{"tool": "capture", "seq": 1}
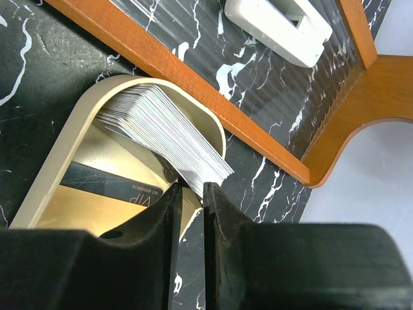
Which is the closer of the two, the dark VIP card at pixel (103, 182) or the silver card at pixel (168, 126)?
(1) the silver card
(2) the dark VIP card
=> 1
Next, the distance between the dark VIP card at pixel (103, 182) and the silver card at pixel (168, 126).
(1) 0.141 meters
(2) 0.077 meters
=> 2
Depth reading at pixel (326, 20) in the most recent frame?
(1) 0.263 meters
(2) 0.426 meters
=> 1
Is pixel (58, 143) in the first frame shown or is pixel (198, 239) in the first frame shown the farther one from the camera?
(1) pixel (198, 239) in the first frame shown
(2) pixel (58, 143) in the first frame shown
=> 1
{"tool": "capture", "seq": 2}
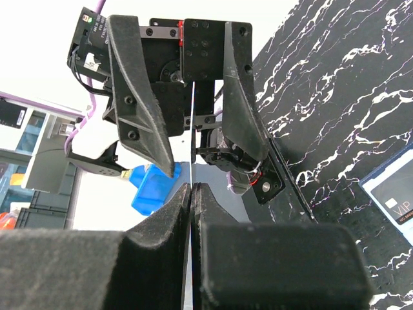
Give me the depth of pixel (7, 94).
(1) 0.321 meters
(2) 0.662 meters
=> 2
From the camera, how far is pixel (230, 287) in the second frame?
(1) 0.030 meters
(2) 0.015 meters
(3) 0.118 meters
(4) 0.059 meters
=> 1
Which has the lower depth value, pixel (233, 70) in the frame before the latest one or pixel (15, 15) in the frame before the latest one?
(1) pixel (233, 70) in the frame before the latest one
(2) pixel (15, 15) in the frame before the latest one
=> 2
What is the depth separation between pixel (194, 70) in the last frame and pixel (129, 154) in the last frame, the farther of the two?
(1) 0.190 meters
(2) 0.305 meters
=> 2
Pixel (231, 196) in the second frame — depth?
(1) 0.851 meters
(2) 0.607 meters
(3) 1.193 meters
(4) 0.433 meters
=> 2
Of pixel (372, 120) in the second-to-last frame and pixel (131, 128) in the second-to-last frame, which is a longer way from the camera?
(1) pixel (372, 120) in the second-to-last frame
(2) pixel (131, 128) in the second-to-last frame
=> 1
